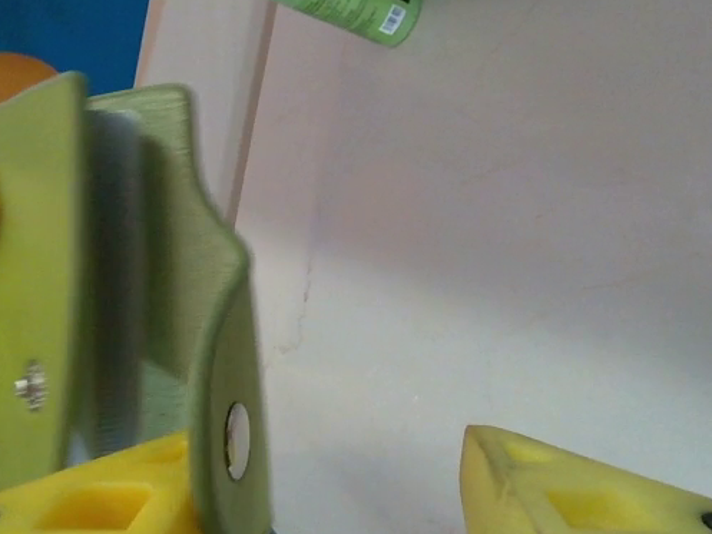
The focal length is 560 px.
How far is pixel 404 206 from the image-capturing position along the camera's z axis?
376mm

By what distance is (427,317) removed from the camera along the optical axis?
34.3 cm

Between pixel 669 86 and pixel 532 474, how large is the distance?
21.7 cm

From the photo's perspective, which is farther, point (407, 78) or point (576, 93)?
point (407, 78)

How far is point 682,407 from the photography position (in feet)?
0.703

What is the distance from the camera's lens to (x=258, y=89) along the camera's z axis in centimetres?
64.0

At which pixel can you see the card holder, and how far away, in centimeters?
(99, 294), 9.6 centimeters

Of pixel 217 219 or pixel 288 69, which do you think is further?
pixel 288 69

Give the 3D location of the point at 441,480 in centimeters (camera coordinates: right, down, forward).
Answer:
(4.7, 11.8, 31.5)

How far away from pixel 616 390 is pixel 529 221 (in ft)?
0.301

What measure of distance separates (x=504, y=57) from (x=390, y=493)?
0.267 m

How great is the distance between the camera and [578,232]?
26.2 cm

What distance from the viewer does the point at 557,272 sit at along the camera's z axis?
26.9 cm

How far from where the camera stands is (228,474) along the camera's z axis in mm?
79

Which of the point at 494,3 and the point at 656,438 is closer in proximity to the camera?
the point at 656,438

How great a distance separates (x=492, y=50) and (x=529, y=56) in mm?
30

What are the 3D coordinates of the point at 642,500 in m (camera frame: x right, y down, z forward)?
(0.035, 0.028, 0.069)

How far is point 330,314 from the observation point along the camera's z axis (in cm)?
43.9
